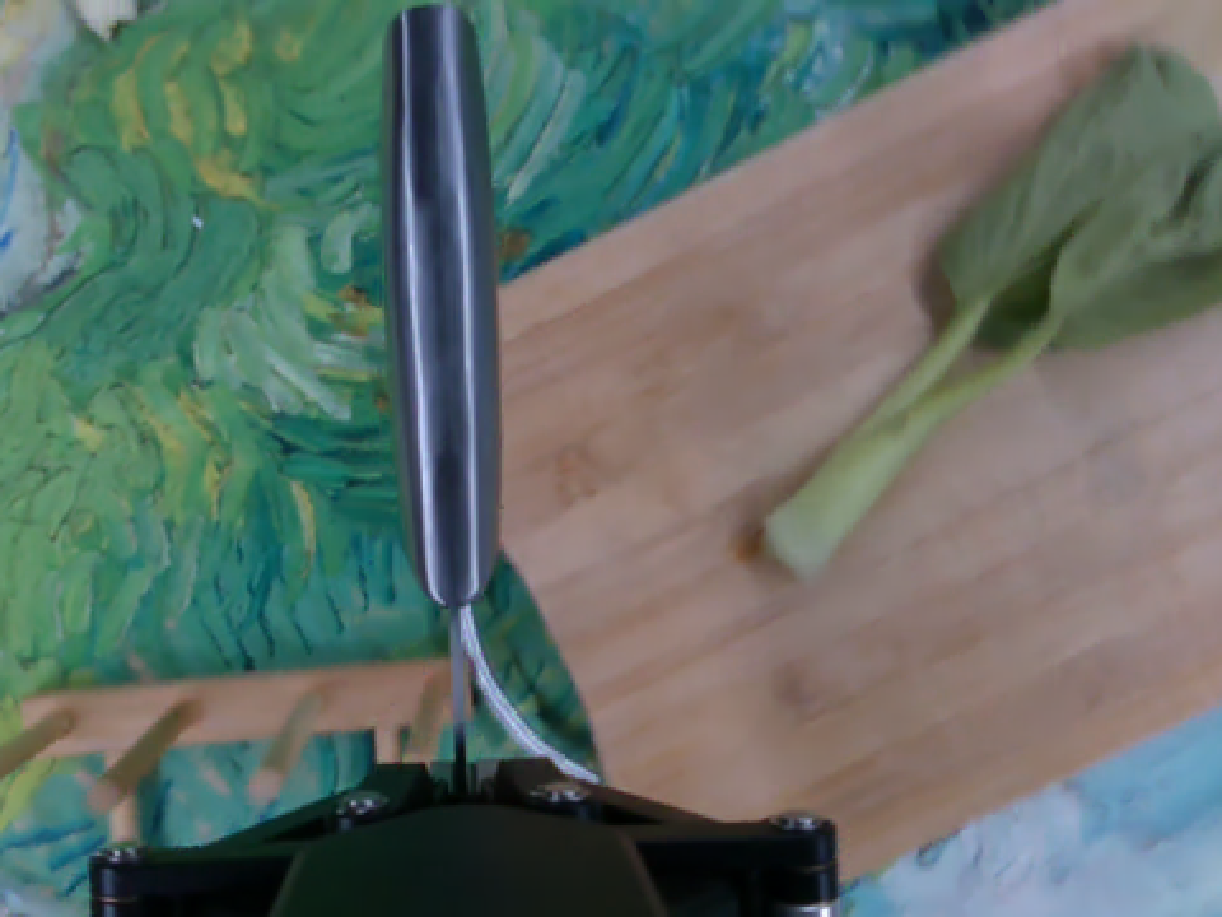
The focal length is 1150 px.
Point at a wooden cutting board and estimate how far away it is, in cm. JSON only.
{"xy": [719, 459], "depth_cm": 37.0}
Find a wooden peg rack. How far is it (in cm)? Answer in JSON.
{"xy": [159, 727], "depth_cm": 35.5}
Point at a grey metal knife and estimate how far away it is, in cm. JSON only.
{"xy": [441, 329], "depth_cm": 15.9}
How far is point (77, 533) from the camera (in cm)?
39.2
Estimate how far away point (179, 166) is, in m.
0.387
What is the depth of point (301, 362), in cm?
38.8
